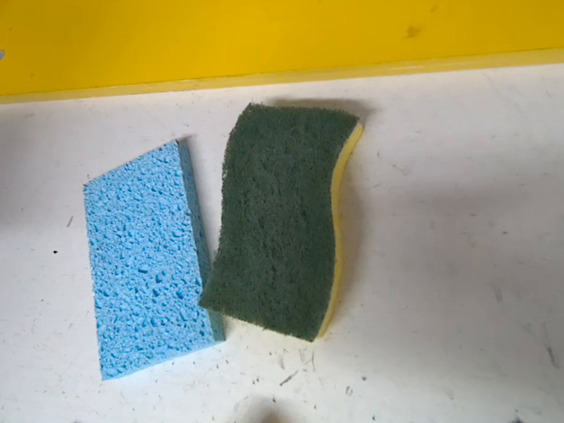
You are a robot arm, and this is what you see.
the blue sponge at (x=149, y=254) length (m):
0.118
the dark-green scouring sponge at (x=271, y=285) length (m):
0.109
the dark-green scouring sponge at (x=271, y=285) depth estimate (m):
0.205
